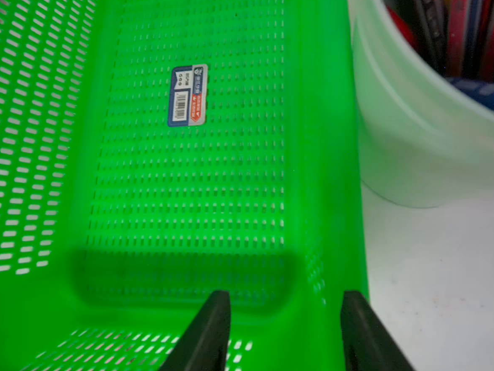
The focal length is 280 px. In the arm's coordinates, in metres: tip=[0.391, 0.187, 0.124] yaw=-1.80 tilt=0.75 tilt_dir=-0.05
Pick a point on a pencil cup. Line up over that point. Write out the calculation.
Pencil cup: at (419, 156)
Where the gripper would land: (303, 269)
Gap right in the image ≈ 0.052 m
Gap up in the image ≈ 0.049 m
Image right, in the arm's axes = (cos(yaw), sin(yaw)) = (cos(-1.80), sin(-1.80)) = (-0.227, -0.974)
Image up, in the arm's axes = (-sin(yaw), cos(yaw)) = (0.974, -0.227)
Move = gap right × image right + gap up × image up = 0.052 × (-0.227, -0.974) + 0.049 × (0.974, -0.227) = (0.036, -0.062) m
Target = tip + move = (0.391, 0.187) + (0.036, -0.062) = (0.427, 0.125) m
Distance to move = √(0.036² + (-0.062)²) = 0.072 m
Lined up before moving (within 0.02 m)? 0.072 ≥ 0.02, so no
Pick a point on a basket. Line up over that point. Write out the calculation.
Basket: at (4, 113)
Where the gripper would land: (303, 269)
Gap right in the image ≈ -0.207 m
Gap up in the image ≈ 0.094 m
Image right, in the arm's axes = (cos(yaw), sin(yaw)) = (cos(-1.80), sin(-1.80)) = (-0.227, -0.974)
Image up, in the arm's axes = (-sin(yaw), cos(yaw)) = (0.974, -0.227)
Move = gap right × image right + gap up × image up = -0.207 × (-0.227, -0.974) + 0.094 × (0.974, -0.227) = (0.139, 0.180) m
Target = tip + move = (0.391, 0.187) + (0.139, 0.180) = (0.530, 0.367) m
Distance to move = √(0.139² + 0.180²) = 0.227 m
Lined up before moving (within 0.02 m)? 0.227 ≥ 0.02, so no
